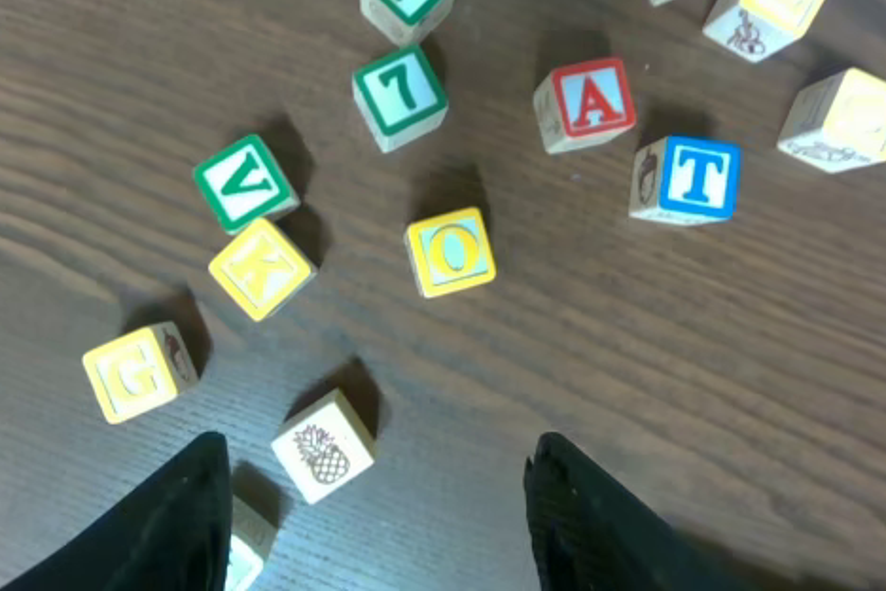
Which way along the image's horizontal axis does the plain yellowish cube at <139, 366> need to go to meet the pineapple block at <324, 440>? Reply with left or right.
Answer:
right
Given a 6.1 cm finger opening, is the plain yellowish cube at <139, 366> too wide?
Answer:
nope
